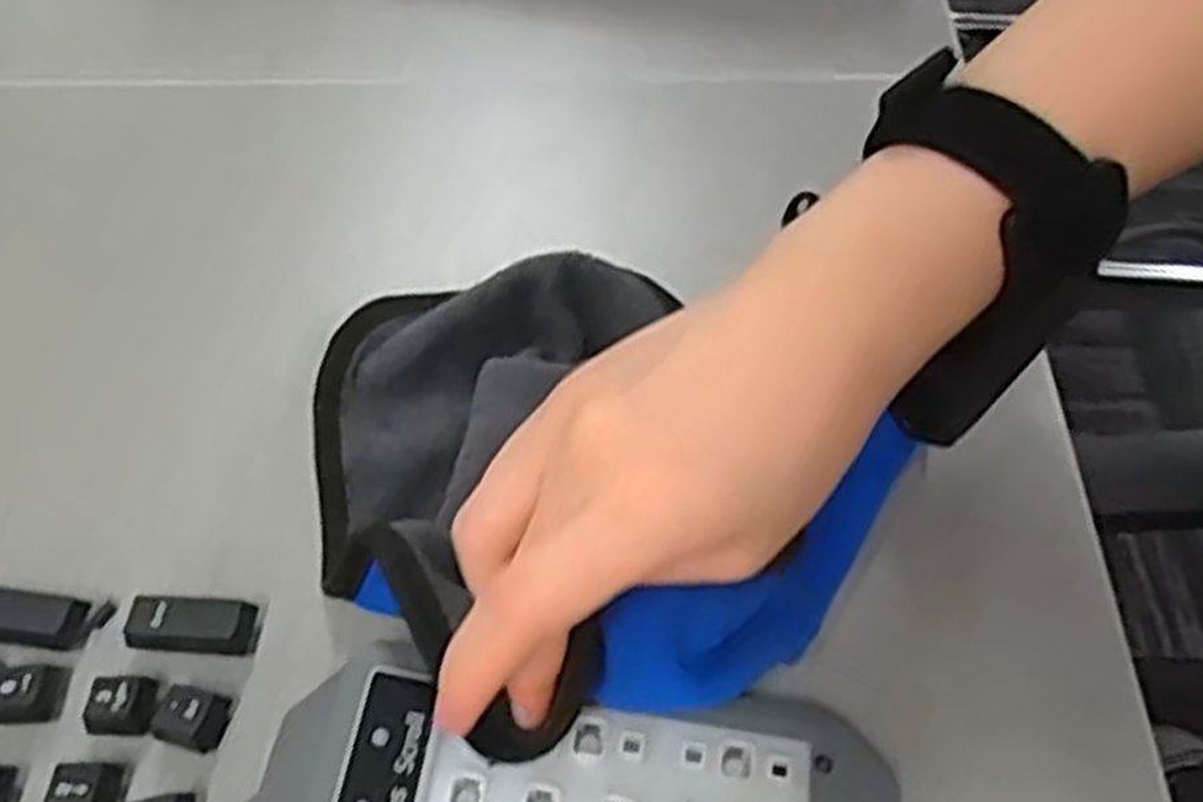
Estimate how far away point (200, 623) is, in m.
0.301
